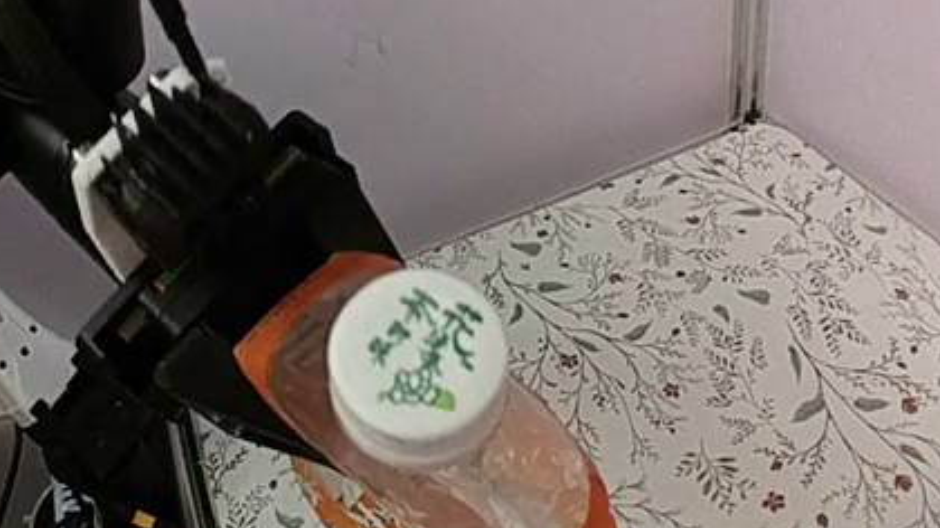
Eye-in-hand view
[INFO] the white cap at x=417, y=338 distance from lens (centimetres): 12
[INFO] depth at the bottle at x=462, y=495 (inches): 6
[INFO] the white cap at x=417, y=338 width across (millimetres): 27
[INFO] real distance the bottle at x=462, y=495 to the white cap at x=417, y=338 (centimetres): 4
